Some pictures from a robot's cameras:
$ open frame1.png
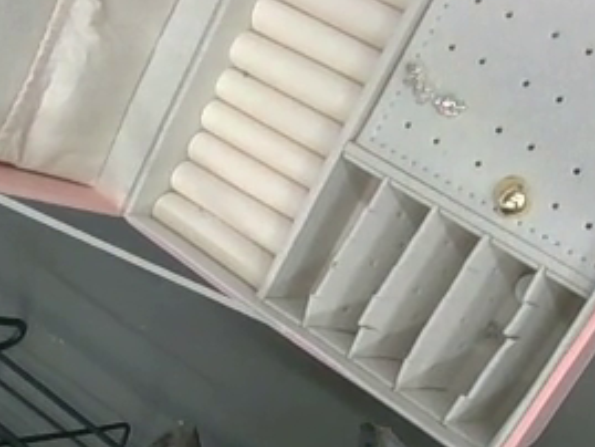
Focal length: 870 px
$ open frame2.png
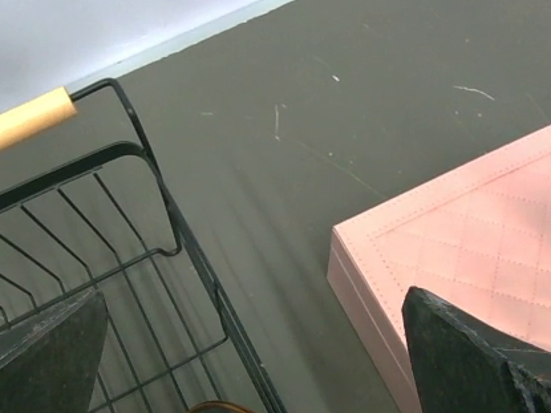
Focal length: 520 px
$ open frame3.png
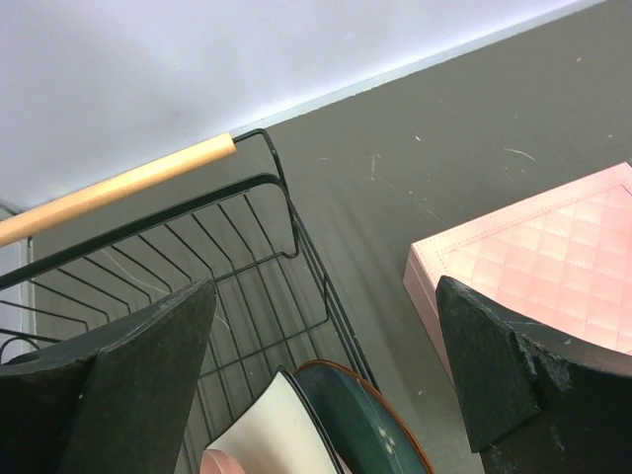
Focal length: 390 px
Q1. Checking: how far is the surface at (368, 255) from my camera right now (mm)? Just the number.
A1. 475

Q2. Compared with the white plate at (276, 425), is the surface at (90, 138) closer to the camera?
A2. no

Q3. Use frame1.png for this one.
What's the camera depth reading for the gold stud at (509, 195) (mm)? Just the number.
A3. 279

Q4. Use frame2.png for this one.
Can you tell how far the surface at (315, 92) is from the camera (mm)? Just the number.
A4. 536

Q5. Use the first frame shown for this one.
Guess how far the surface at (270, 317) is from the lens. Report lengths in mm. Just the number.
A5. 303

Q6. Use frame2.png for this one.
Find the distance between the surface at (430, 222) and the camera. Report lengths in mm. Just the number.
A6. 351

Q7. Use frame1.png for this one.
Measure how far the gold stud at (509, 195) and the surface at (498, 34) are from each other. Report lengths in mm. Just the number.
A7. 52

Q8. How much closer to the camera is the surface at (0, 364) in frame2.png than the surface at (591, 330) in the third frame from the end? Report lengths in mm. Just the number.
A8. 179

